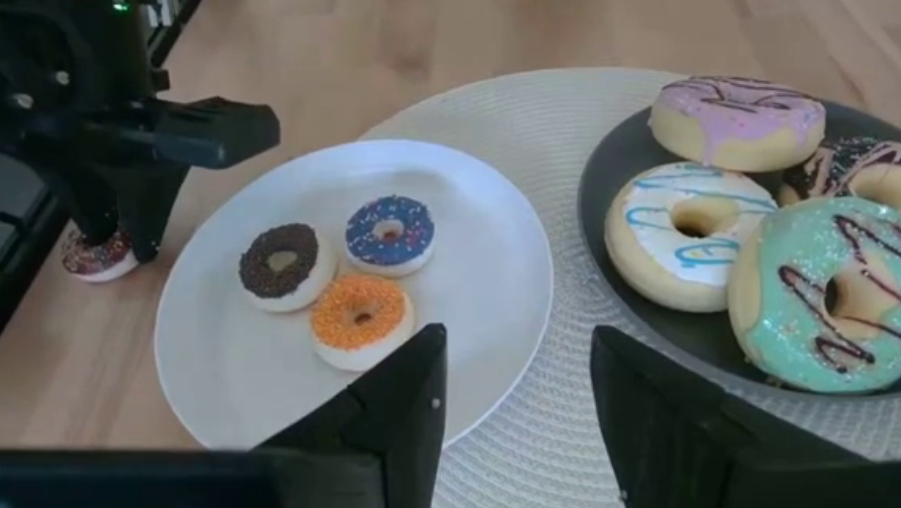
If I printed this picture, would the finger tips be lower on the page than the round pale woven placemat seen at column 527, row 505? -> no
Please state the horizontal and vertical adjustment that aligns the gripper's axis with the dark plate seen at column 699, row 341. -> 9 cm to the right / 5 cm down
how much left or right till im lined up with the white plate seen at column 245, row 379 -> 11 cm to the left
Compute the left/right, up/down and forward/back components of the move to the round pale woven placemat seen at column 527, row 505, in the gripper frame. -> 1 cm to the right / 10 cm down / 6 cm forward
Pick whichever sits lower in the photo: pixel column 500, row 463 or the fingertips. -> pixel column 500, row 463
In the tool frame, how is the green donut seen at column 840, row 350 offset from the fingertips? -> 13 cm to the right / 4 cm down / 8 cm forward
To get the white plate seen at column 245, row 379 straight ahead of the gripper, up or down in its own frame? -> down
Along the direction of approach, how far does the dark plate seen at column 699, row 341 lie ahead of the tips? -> approximately 10 cm
